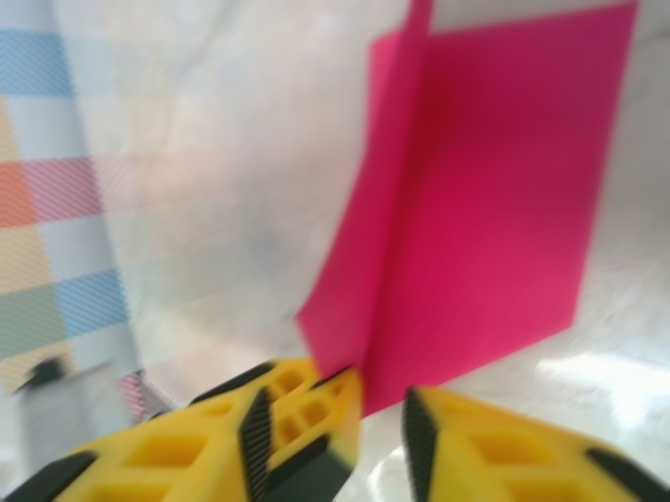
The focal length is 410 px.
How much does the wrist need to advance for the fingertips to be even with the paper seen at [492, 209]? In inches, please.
Roughly 2.9 inches ahead of the tips.
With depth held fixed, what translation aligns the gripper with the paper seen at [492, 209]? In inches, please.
I'd say 2.2 inches right and 0.8 inches up.
